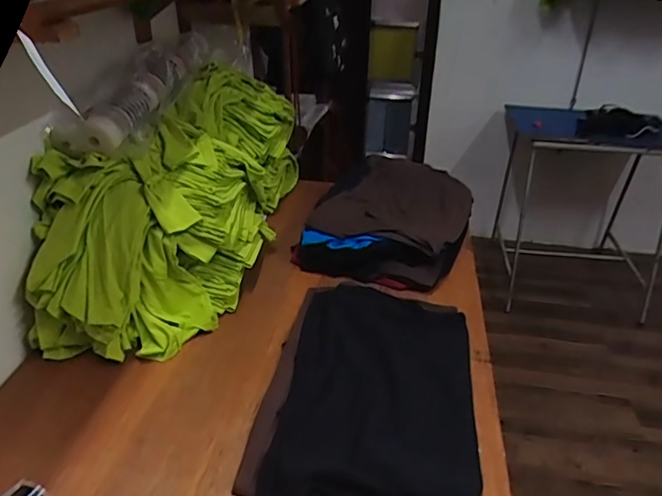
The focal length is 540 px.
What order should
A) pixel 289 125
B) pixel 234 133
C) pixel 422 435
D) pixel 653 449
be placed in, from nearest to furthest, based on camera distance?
pixel 422 435
pixel 234 133
pixel 289 125
pixel 653 449

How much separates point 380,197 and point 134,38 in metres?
0.769

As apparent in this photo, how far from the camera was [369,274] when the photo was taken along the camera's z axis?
129.5cm

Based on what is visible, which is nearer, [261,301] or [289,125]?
[261,301]

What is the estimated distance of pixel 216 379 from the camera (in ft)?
3.299

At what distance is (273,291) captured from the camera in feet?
4.038

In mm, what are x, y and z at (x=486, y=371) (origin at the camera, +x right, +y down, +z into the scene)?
(314, 249, 1085)

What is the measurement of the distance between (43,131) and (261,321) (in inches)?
22.17

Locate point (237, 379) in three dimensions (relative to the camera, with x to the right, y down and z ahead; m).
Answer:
(-0.175, 0.247, 1.005)

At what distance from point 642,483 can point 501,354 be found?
664 mm

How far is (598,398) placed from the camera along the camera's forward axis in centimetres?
214.4

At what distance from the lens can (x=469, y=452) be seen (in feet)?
2.857

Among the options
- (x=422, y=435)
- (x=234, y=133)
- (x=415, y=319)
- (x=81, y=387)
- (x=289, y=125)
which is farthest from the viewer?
(x=289, y=125)

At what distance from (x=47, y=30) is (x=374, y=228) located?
862 millimetres

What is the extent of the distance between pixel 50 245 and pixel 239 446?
51.3 centimetres

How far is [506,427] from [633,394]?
626 millimetres

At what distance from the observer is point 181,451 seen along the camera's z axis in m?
0.875

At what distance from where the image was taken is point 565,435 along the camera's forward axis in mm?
1973

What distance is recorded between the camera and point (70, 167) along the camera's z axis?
101.3cm

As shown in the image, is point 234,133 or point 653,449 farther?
point 653,449

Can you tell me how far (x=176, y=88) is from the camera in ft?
4.173

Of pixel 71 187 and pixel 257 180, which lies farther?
pixel 257 180

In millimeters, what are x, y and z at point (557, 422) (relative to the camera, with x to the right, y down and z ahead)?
(851, 654, 2012)
